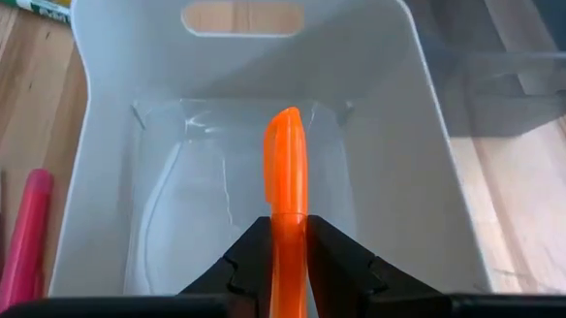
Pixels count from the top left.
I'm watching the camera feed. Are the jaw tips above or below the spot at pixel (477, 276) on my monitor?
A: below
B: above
B
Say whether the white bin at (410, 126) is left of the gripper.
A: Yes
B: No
B
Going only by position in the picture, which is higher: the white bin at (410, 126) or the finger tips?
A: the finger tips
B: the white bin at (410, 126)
B
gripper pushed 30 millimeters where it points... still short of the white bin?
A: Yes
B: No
A
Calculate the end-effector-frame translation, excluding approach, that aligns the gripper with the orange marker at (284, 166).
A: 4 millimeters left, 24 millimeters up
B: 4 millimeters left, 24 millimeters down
A
